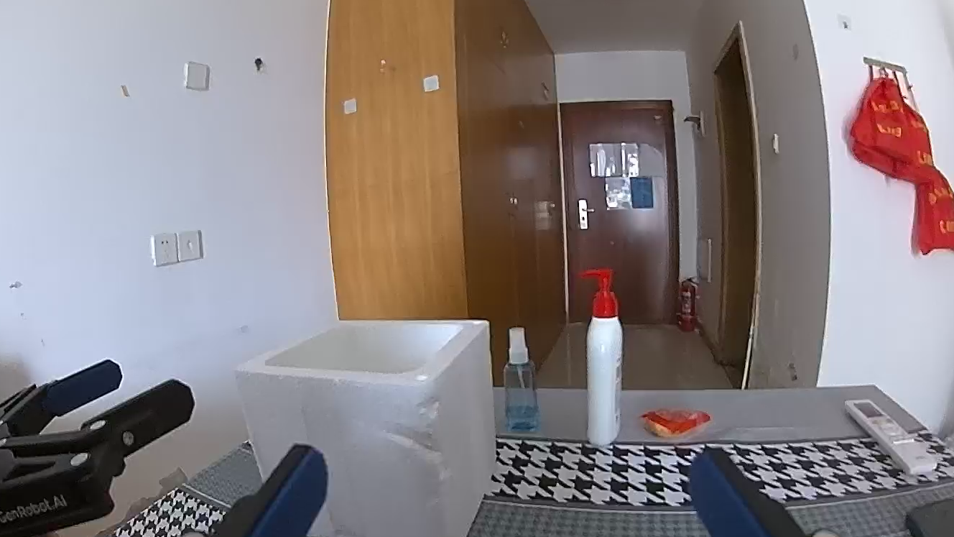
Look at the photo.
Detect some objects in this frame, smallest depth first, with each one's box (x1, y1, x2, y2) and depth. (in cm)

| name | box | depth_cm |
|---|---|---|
| white pump bottle | [581, 269, 623, 446] | 46.6 |
| red snack packet | [642, 409, 711, 438] | 49.0 |
| clear blue spray bottle | [504, 327, 539, 433] | 53.6 |
| brown door | [715, 29, 758, 387] | 230.7 |
| red fire extinguisher | [677, 278, 698, 331] | 359.2 |
| brown door | [560, 101, 678, 324] | 375.5 |

